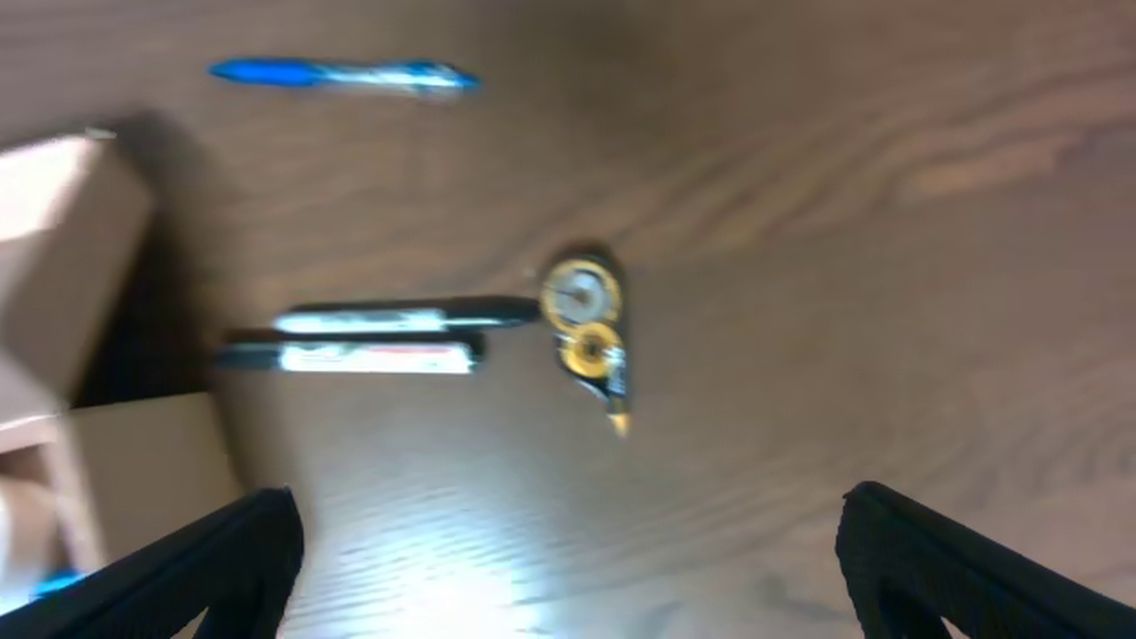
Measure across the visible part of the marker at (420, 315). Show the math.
Real size ≈ 14.1 cm
Endpoints: (274, 322), (540, 311)
Size in pixels = sqrt((540 - 274)^2 + (322 - 311)^2) = 266 px
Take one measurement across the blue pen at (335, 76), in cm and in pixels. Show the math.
Real size ≈ 13.9 cm
Endpoints: (215, 75), (476, 78)
Size in pixels = sqrt((476 - 215)^2 + (78 - 75)^2) = 261 px
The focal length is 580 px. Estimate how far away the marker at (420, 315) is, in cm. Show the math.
Distance from the camera = focal length * real size / size in pixels = 580 * 14.1 / 266 = 30.7 cm
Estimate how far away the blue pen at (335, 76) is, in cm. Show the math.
Distance from the camera = focal length * real size / size in pixels = 580 * 13.9 / 261 = 30.9 cm
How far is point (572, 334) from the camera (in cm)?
30.3
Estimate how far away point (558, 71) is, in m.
0.32
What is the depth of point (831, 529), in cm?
31.7
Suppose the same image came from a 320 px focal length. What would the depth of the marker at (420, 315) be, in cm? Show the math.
Distance from the camera = focal length * real size / size in pixels = 320 * 14.1 / 266 = 17.0 cm
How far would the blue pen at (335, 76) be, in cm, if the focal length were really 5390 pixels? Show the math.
Distance from the camera = focal length * real size / size in pixels = 5390 * 13.9 / 261 = 287.1 cm
